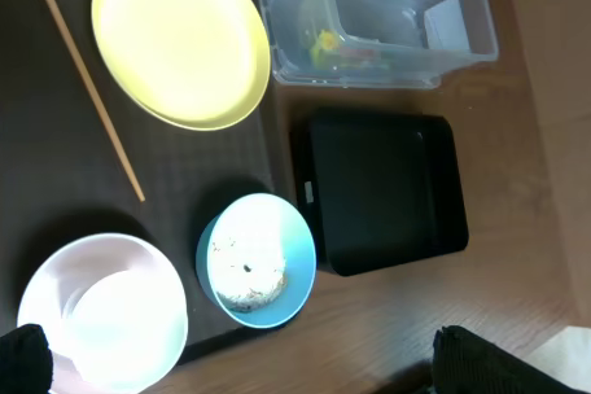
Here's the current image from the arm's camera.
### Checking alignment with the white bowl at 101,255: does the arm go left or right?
left

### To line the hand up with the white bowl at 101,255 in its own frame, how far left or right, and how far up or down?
left 10.3 centimeters and down 10.5 centimeters

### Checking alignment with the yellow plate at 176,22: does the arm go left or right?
left

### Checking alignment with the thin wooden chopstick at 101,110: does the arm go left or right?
left

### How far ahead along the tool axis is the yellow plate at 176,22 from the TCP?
around 37.6 centimeters

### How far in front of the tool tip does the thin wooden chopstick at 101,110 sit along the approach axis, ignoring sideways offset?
around 28.9 centimeters

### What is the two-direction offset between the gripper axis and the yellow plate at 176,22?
left 6.2 centimeters and up 4.8 centimeters

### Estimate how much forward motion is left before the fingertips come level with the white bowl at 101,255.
around 19.5 centimeters

